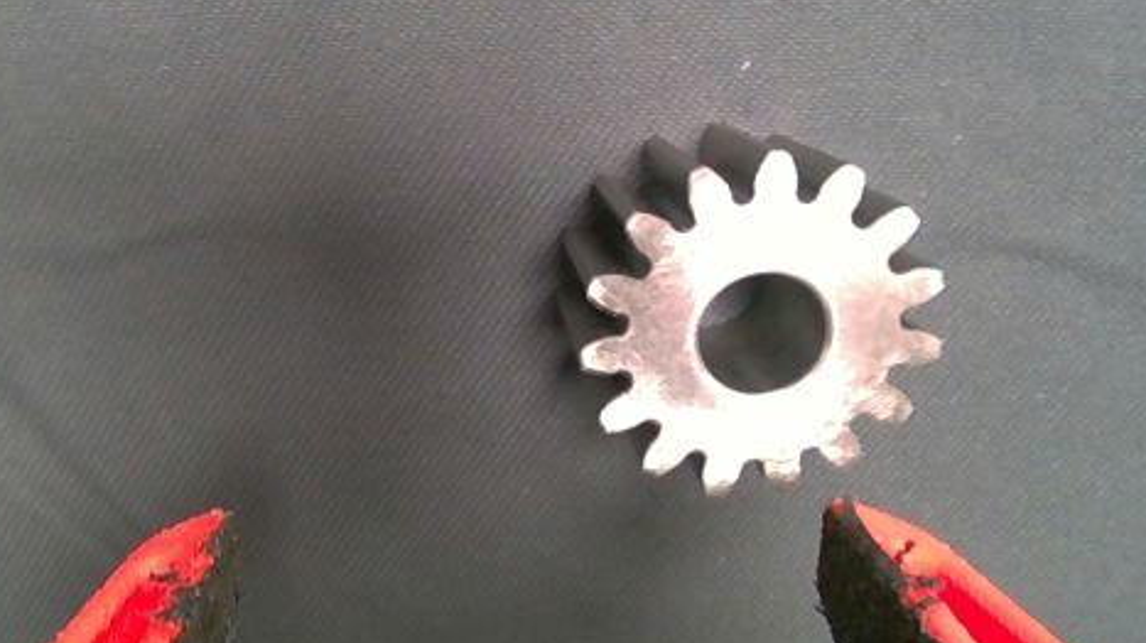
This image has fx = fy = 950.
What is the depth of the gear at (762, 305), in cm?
10.8
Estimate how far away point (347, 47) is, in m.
0.123
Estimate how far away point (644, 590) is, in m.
0.147
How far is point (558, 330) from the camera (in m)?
0.134
